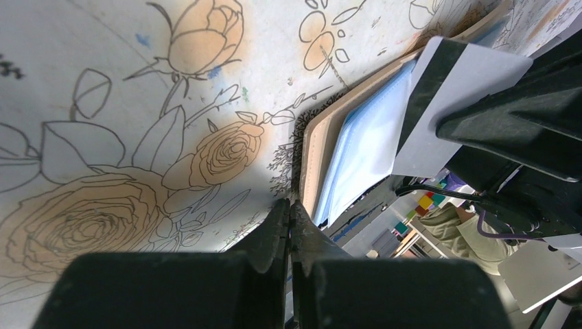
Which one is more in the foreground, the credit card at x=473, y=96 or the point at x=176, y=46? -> The point at x=176, y=46
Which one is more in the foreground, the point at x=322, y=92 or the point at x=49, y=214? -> The point at x=49, y=214
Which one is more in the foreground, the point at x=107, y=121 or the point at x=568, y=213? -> The point at x=107, y=121
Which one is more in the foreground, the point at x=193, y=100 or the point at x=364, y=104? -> The point at x=193, y=100
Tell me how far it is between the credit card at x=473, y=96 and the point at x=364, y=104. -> About 0.073 metres
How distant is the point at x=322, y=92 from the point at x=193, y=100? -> About 0.052 metres
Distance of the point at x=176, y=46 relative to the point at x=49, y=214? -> About 0.047 metres
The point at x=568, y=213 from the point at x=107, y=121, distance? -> About 0.386 metres
